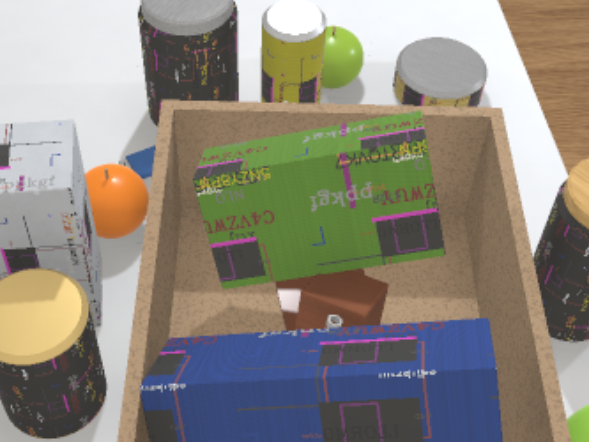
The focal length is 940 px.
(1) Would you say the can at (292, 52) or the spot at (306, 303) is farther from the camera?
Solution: the can at (292, 52)
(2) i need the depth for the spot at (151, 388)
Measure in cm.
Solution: about 55.7cm
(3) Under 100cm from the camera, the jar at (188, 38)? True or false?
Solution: true
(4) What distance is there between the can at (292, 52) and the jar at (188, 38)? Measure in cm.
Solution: about 8.6cm
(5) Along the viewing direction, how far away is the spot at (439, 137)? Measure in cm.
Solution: about 73.3cm
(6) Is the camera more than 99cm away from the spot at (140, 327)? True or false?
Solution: false
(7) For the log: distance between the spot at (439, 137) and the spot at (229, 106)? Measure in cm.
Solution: about 16.5cm
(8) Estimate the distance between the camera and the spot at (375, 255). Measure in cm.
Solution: about 65.7cm
